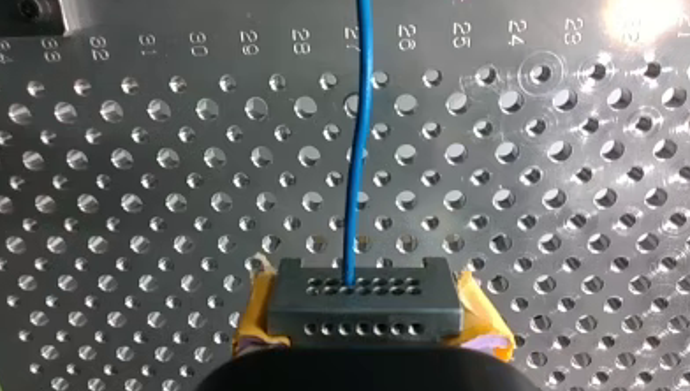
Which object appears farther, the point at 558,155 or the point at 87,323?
the point at 87,323

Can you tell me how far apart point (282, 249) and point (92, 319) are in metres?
0.104

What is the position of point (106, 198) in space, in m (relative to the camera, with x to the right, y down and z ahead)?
(-0.104, 0.001, 0.235)

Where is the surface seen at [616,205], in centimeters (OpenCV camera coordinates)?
(11.1, 0.4, 21.6)

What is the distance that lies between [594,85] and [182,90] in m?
0.159

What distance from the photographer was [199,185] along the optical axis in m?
0.229

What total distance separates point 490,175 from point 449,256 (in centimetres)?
4.0

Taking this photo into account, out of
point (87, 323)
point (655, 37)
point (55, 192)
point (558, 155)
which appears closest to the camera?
point (655, 37)

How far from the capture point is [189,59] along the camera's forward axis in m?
0.210

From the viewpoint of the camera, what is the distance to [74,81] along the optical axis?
21.8cm

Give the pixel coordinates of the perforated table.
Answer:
(157, 166)

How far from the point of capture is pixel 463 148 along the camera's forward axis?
0.217 m

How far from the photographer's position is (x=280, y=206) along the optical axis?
0.229 m

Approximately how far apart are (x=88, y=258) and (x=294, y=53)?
5.34 inches

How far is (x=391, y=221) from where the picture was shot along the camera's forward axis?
22.9cm

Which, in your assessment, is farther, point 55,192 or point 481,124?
point 55,192

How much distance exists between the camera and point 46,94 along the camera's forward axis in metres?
0.221

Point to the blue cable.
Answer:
[361, 148]

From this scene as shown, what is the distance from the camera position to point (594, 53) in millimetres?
197
